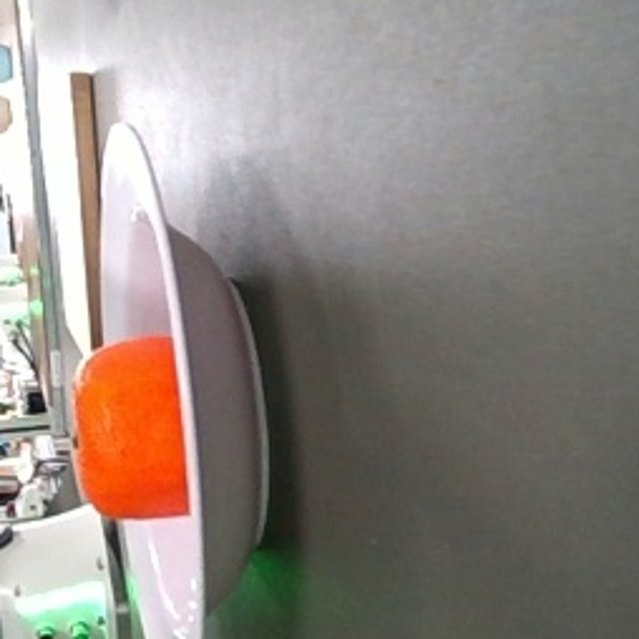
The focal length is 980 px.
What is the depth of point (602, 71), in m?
0.133
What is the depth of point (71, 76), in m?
0.752
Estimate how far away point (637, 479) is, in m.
0.134
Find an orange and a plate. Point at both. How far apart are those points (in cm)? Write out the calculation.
Orange: at (132, 428), depth ≈ 33.0 cm
Plate: at (200, 333), depth ≈ 28.9 cm
Gap across the image ≈ 4.1 cm
Depth gap = 33.0 - 28.9 = 4.1 cm
Distance = √(gap across the image² + depth gap²) = √(4.1² + 4.1²) = 5.8 cm
